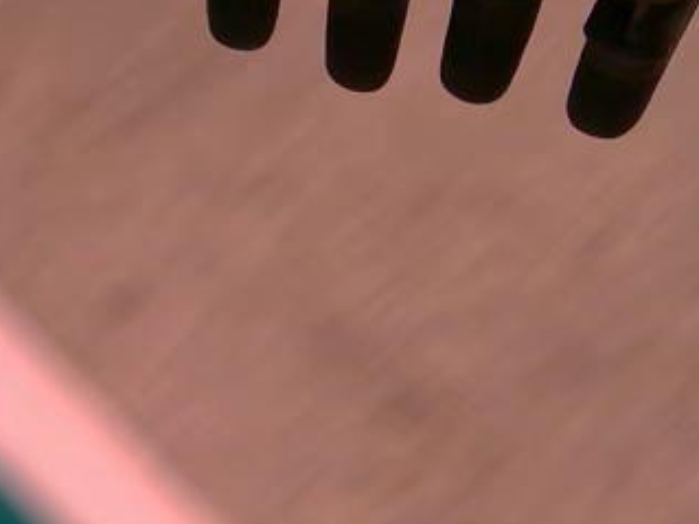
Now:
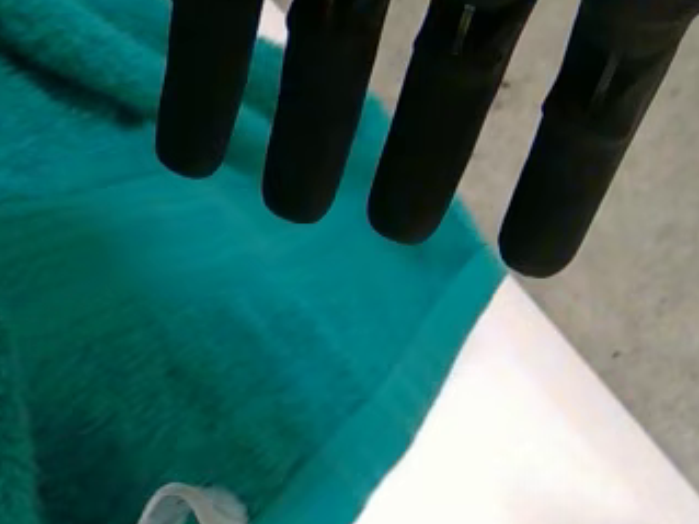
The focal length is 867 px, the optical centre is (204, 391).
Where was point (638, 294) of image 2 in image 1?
[280, 486]
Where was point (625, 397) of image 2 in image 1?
out of view
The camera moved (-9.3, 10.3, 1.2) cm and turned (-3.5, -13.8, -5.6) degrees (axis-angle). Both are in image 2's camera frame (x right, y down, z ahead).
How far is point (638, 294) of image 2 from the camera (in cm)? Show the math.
Match in image 1: (280, 486)
Lens distortion: small
Corrected for the turn = (280, 486) rotated by (3.5, 13.8, 5.6) degrees = (490, 454)
Disparity in y = 454 - 294 = 160 px
Pixels from centre = 454 - 391 = 63 px
Depth = (focal length * move down - pixels from centre * move ahead) / disparity = (867 * 10.3 - 63 * 1.2) / 160 = (8930.1 - 75.6) / 160 = 8854.5 / 160 = 55.3 cm
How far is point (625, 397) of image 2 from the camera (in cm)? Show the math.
Match in image 1: out of view, so can't triangulate
Depth by eye: about 56.6 cm
